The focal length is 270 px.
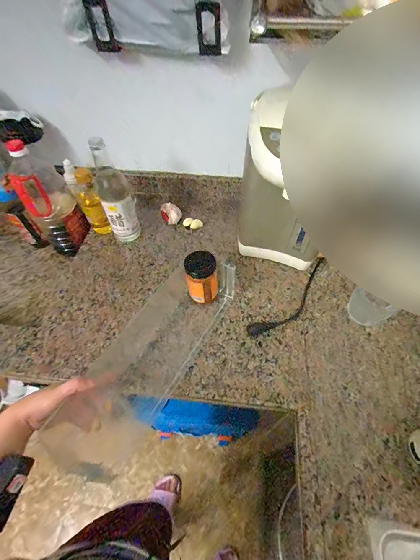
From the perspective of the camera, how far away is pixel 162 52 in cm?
58.4

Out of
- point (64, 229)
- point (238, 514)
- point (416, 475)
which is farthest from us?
point (238, 514)

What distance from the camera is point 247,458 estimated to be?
1.041m

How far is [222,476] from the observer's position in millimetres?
1018

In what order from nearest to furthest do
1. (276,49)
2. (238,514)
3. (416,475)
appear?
(416,475) → (276,49) → (238,514)

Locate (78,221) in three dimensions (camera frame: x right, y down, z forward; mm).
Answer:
(-328, -146, 674)

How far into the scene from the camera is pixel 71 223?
0.670m

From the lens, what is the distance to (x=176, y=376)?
0.473m

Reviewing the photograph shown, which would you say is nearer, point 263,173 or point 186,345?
point 263,173

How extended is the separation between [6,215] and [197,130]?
0.643m

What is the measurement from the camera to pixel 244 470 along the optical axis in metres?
1.024

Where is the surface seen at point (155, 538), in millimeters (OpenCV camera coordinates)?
(-106, 506, 530)

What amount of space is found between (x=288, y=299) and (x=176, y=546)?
0.959 m

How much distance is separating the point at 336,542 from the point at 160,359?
352mm

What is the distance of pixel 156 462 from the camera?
3.401 feet

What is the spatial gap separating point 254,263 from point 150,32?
1.651ft

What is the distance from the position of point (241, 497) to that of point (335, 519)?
775mm

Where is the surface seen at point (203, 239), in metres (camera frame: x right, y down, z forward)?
(-0.015, -0.100, 0.670)

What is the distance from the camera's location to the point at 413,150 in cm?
57.4

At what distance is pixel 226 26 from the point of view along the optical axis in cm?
44.1

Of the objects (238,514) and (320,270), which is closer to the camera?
(320,270)

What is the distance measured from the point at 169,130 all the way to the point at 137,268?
1.849 feet

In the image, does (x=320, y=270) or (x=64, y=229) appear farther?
(x=64, y=229)
